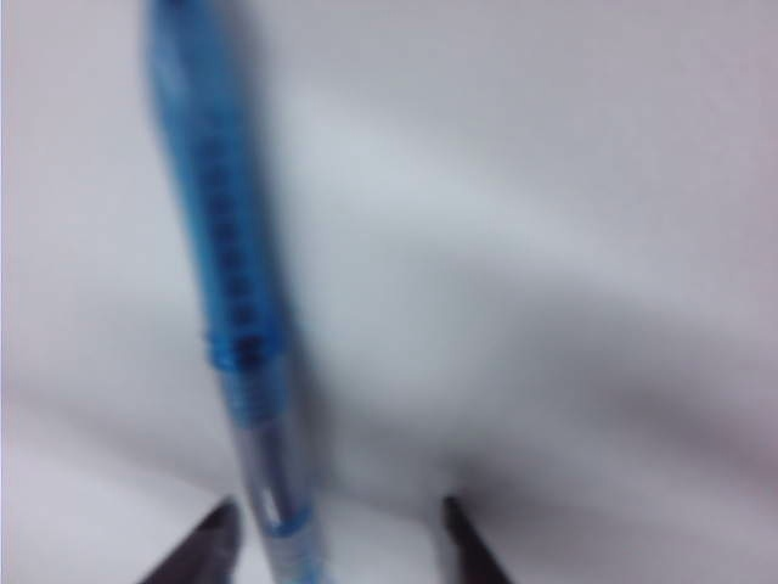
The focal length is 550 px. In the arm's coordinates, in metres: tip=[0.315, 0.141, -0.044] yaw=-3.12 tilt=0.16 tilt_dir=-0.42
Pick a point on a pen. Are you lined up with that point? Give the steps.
Pen: pixel (225, 280)
Where the gripper would land: (355, 467)
Error right in the image ≈ -0.016 m
Error up in the image ≈ 0.041 m
Image right, in the arm's axes = (cos(yaw), sin(yaw)) = (cos(-3.12), sin(-3.12)) = (-1.000, -0.022)
Image up, in the arm's axes = (-sin(yaw), cos(yaw)) = (0.022, -1.000)
Move = error right × image right + error up × image up = -0.016 × (-1.000, -0.022) + 0.041 × (0.022, -1.000) = (0.017, -0.041) m
Goal = tip + move = (0.315, 0.141) + (0.017, -0.041) = (0.332, 0.100) m
Length of the move = √(0.017² + (-0.041)²) = 0.044 m
Lined up (within 0.02 m)? 0.044 ≥ 0.02, so no
